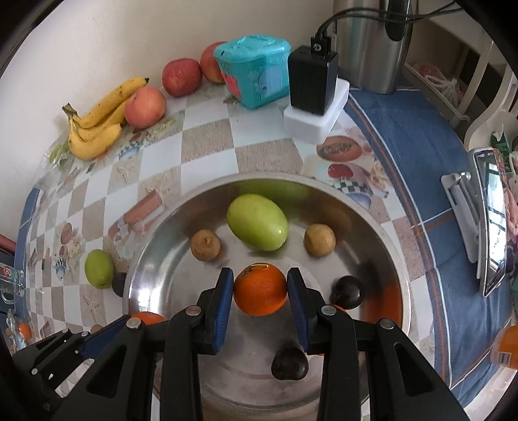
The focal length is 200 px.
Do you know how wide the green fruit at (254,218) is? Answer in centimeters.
4.9
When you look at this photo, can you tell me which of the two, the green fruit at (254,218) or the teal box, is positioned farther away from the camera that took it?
teal box
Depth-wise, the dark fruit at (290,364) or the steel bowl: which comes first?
dark fruit
